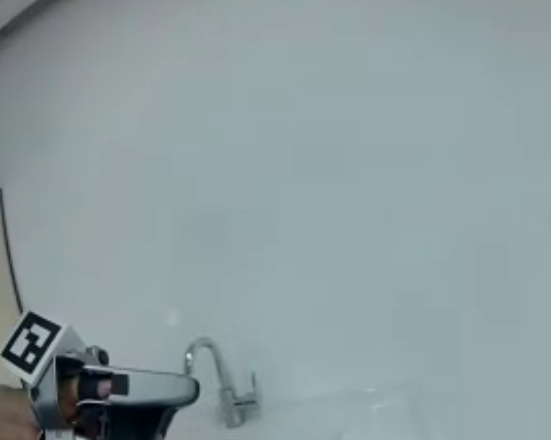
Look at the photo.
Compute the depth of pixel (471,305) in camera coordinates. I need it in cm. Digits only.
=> 71.6
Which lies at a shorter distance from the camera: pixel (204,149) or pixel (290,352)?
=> pixel (290,352)
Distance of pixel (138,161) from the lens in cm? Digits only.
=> 107.4
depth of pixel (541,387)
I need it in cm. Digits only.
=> 59.8
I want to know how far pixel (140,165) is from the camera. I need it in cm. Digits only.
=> 106.8
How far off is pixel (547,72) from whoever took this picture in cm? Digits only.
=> 80.2
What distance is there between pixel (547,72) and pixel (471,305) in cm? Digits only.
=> 84.6
